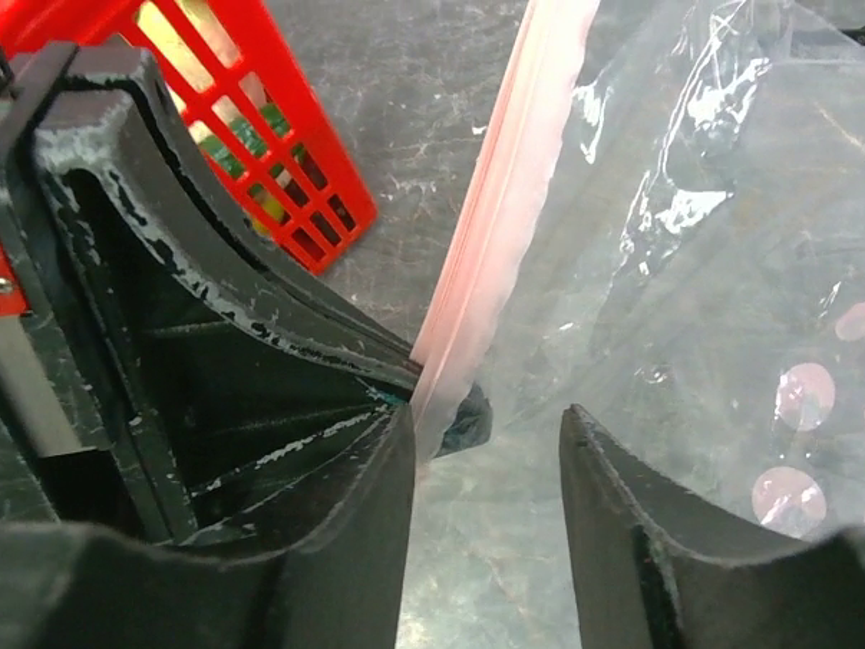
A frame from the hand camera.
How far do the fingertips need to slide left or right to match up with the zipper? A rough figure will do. 4 millimetres right
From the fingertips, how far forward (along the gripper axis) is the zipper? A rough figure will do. ~36 millimetres
